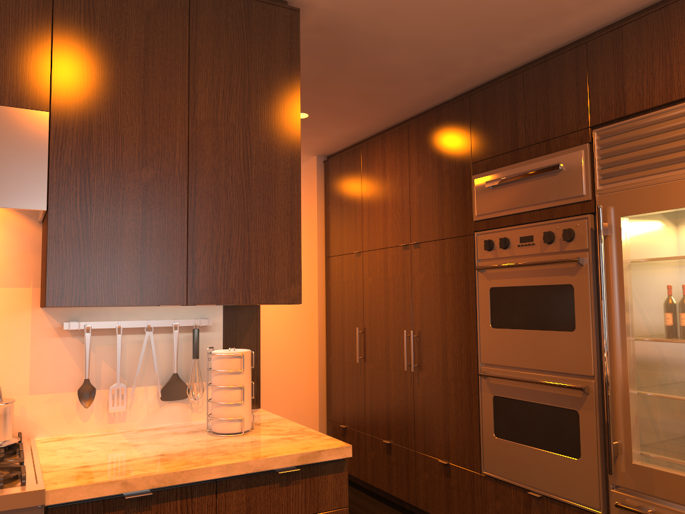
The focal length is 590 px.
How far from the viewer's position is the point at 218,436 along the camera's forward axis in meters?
2.07

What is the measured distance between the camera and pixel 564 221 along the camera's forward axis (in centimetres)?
278

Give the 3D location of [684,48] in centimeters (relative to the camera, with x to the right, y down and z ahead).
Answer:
(132, -81, 229)

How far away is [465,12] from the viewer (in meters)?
2.50

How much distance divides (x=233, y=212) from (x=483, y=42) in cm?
150

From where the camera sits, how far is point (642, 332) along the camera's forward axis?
7.93 ft

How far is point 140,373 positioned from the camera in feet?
7.43

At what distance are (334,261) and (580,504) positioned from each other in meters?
2.59

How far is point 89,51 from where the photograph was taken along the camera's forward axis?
197cm

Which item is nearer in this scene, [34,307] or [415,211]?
[34,307]

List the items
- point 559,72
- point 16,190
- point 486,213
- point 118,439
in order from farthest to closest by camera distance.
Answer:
point 486,213, point 559,72, point 118,439, point 16,190

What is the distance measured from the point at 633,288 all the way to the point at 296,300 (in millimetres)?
1392

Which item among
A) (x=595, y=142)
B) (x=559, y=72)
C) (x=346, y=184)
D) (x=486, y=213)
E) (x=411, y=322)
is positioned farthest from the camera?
(x=346, y=184)

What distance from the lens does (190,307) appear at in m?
2.38

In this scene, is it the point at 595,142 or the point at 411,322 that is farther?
the point at 411,322

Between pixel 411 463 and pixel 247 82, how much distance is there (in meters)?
2.61

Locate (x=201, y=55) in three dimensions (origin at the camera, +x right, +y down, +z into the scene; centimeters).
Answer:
(-51, -73, 216)

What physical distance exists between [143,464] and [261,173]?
42.8 inches

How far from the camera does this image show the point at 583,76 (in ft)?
8.85

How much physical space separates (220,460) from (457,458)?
198 centimetres

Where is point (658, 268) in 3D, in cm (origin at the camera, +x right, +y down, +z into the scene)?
(126, 5, 236)

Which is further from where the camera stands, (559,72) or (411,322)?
(411,322)

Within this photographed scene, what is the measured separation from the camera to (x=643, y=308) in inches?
95.0
